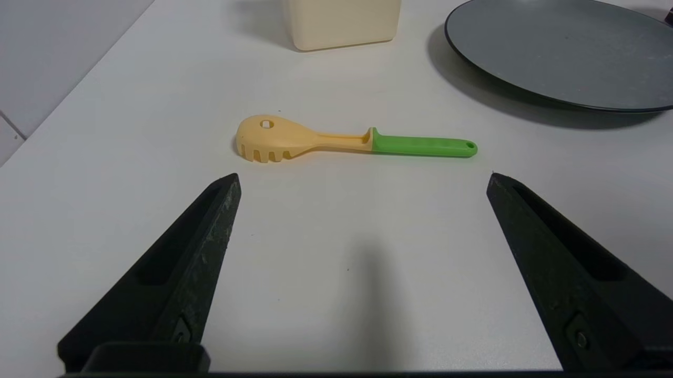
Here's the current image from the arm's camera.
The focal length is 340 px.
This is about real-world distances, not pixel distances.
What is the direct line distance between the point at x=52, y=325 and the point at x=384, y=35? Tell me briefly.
roughly 41.6 centimeters

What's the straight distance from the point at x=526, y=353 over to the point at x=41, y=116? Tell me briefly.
45.5 centimeters or so.

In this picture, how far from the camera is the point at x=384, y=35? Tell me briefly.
About 41.6 centimeters.

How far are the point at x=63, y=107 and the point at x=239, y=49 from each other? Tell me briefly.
My estimate is 19.8 centimeters.

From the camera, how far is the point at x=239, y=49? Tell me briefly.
About 41.8 centimeters from the camera.

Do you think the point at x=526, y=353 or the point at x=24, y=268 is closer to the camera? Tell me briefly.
The point at x=526, y=353 sits closer.

